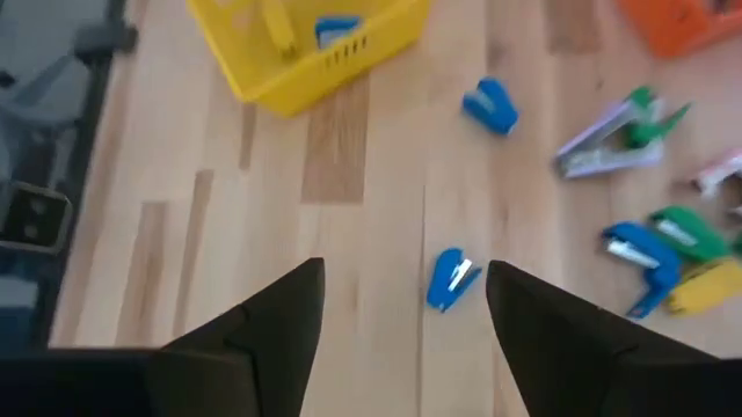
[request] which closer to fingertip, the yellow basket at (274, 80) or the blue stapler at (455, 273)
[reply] the blue stapler
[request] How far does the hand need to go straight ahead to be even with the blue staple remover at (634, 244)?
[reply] 10.5 centimeters
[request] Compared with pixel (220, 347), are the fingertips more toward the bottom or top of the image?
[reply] top
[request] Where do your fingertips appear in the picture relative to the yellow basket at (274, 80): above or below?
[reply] below
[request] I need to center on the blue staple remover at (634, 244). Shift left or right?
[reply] right
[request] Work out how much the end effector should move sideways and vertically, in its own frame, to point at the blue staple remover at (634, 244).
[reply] right 14.6 centimeters, then down 4.2 centimeters
